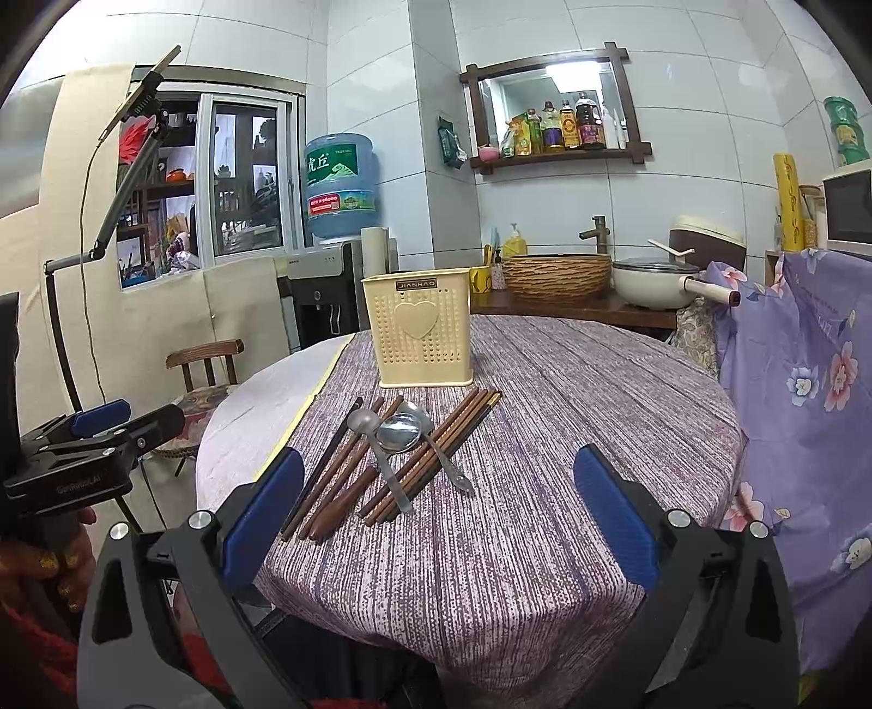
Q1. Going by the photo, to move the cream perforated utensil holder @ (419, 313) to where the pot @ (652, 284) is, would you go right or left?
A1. right

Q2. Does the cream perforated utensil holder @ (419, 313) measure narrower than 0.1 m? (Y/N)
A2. N

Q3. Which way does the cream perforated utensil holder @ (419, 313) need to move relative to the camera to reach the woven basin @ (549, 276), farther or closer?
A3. farther

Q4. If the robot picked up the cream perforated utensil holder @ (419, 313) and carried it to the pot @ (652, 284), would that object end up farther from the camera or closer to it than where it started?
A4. farther

